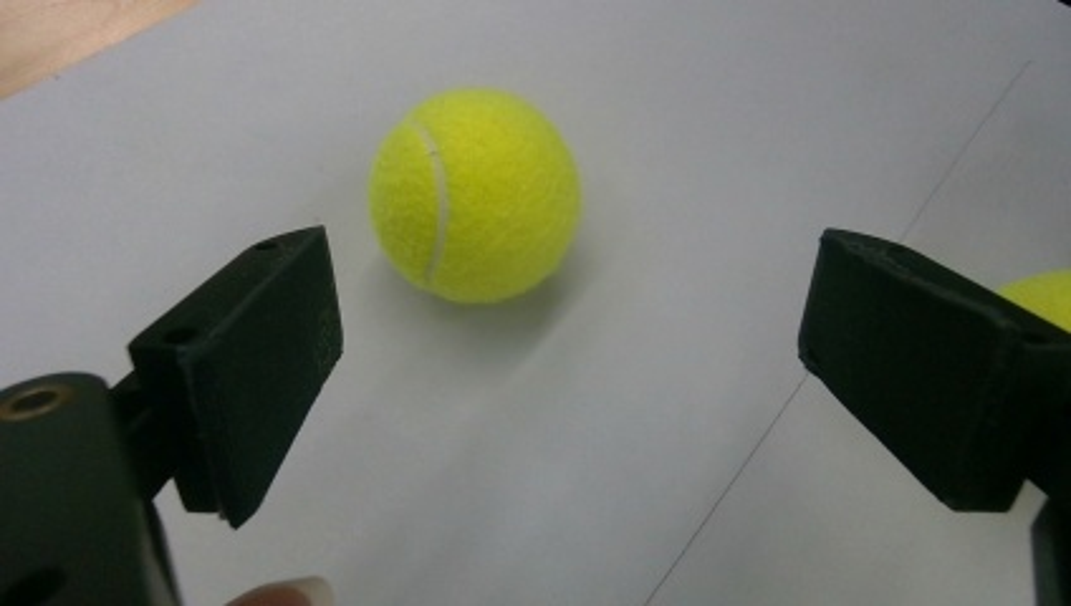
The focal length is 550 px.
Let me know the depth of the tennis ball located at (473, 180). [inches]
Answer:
~5.7 inches
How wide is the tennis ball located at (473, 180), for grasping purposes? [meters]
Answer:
~0.061 meters
